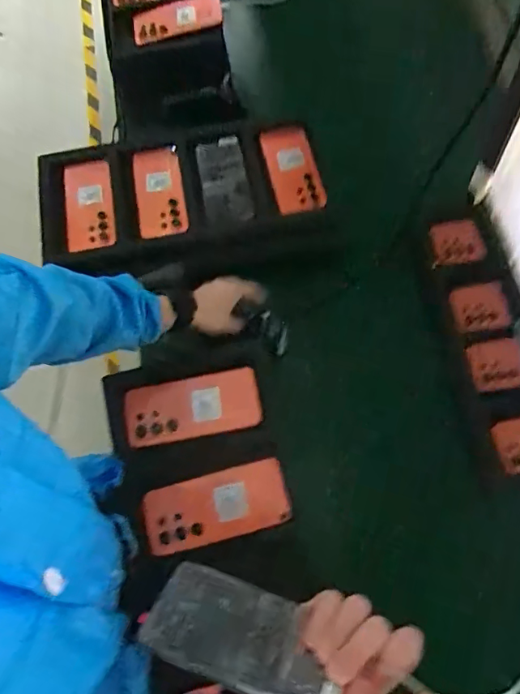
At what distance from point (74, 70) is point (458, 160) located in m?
1.61

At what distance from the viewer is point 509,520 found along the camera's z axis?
2.446 ft

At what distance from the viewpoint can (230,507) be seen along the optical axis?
61.1 centimetres

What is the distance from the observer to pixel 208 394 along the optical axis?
66.2cm

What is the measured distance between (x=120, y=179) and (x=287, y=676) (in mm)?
773

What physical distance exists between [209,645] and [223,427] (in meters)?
0.28

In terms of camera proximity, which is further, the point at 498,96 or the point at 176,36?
the point at 498,96

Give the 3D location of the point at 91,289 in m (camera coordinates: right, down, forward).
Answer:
(-0.186, -0.063, 0.551)

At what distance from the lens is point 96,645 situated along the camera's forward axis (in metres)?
0.39

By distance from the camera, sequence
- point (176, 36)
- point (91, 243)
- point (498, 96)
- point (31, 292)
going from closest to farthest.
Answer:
point (31, 292) → point (91, 243) → point (176, 36) → point (498, 96)

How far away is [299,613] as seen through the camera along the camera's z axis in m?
0.42

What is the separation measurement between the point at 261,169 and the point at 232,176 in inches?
2.02

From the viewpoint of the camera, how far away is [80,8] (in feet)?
6.64

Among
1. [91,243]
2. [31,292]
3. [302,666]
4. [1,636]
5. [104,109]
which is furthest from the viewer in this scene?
[104,109]

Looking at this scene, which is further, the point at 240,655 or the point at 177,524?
the point at 177,524

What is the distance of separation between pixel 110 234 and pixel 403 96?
0.83 metres

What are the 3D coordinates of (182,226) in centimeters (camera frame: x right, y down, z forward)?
(-12.8, -19.8, 82.4)

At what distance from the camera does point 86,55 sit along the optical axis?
6.594 ft

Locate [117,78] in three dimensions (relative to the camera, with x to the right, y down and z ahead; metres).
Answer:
(-0.277, -0.521, 0.969)

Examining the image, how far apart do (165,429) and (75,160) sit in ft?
1.68

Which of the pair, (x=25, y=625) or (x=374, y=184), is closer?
(x=25, y=625)

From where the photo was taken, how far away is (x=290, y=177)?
2.839 ft

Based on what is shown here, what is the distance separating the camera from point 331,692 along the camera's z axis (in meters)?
0.36
